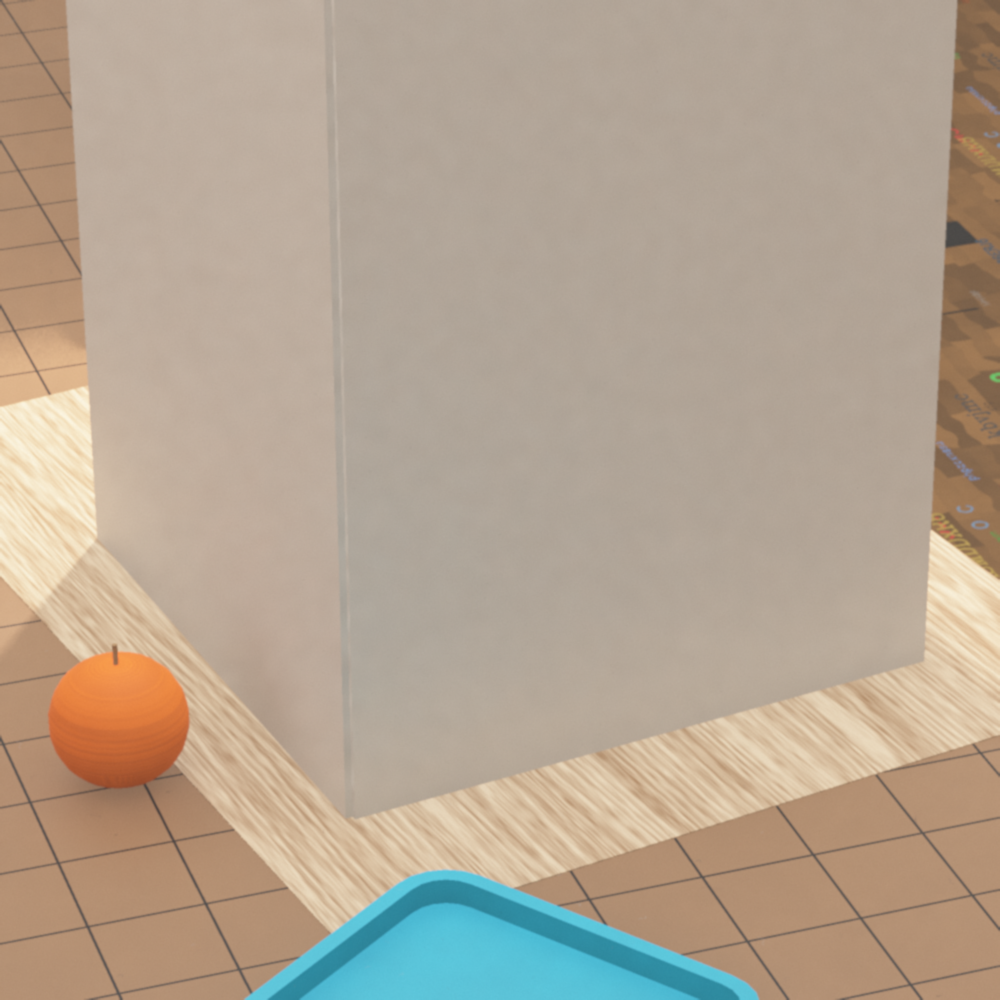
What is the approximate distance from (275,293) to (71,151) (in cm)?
75.1

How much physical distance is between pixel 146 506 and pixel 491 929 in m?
0.34

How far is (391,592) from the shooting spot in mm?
1857

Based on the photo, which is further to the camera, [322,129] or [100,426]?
[100,426]

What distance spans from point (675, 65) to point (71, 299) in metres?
0.66

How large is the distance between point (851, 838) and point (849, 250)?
263 millimetres

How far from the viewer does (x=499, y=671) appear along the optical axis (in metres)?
1.90

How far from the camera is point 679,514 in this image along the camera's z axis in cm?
191.3

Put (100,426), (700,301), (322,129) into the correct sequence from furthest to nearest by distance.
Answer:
(100,426) > (700,301) > (322,129)

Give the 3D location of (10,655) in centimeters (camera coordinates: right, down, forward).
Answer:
(-23.5, 7.5, 203.3)

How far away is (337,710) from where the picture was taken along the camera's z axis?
6.173 feet

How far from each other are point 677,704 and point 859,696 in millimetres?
93

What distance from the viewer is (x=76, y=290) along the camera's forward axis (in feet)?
7.83

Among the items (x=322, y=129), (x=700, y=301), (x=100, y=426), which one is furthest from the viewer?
(x=100, y=426)

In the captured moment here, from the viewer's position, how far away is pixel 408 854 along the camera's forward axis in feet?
6.16

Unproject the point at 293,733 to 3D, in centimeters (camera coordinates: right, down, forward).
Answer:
(-9.5, 10.7, 193.9)

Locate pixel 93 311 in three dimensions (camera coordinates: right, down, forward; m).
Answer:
(-0.198, -0.092, 2.060)

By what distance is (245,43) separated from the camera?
1.80 m

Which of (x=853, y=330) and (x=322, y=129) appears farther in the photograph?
(x=853, y=330)

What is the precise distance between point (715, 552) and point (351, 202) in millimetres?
278

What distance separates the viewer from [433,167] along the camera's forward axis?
177.1cm

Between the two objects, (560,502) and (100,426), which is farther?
(100,426)

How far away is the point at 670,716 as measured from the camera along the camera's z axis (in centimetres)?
196.3
